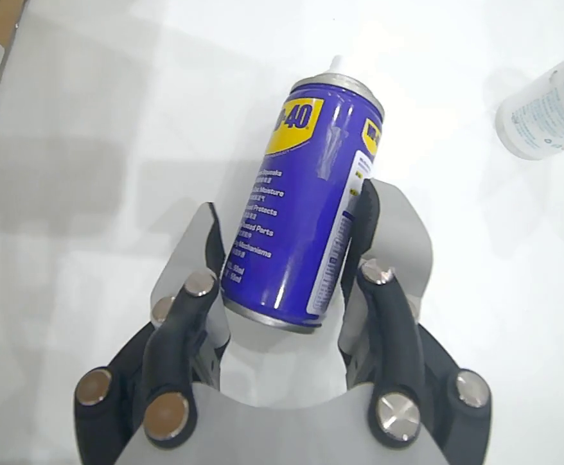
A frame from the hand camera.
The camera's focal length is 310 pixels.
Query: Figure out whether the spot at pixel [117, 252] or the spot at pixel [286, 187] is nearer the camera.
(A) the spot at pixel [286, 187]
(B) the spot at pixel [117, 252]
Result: A
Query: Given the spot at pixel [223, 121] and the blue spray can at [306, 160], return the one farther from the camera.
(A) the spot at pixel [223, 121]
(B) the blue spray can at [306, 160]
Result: A
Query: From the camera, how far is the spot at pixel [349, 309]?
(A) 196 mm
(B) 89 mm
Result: B
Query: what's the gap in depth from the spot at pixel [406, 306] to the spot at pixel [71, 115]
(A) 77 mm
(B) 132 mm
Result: A
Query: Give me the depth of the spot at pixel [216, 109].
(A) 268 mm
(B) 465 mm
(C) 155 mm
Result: C
